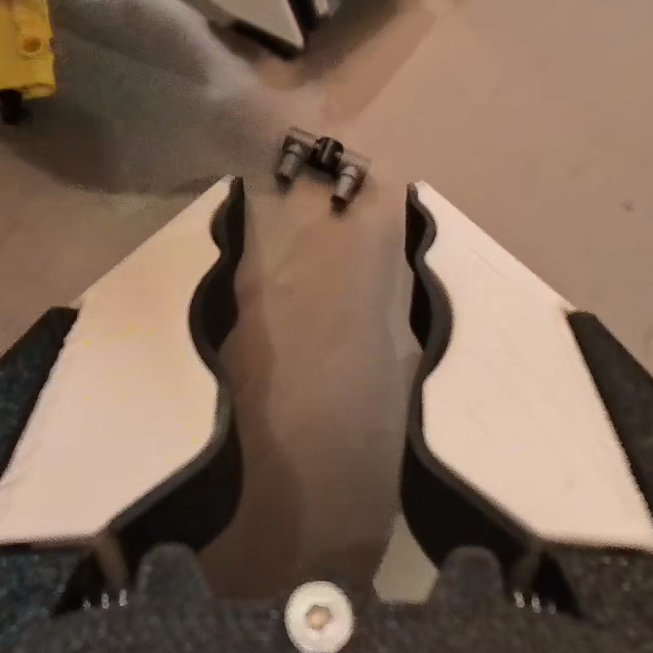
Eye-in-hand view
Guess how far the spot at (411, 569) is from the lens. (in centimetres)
15.0cm.

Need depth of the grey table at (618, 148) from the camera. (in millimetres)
170mm.

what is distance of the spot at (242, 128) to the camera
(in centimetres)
16.0cm.

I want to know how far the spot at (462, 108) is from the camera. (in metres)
0.167m.

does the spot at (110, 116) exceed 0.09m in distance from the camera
Yes.

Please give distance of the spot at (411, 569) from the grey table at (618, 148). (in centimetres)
13.1cm.

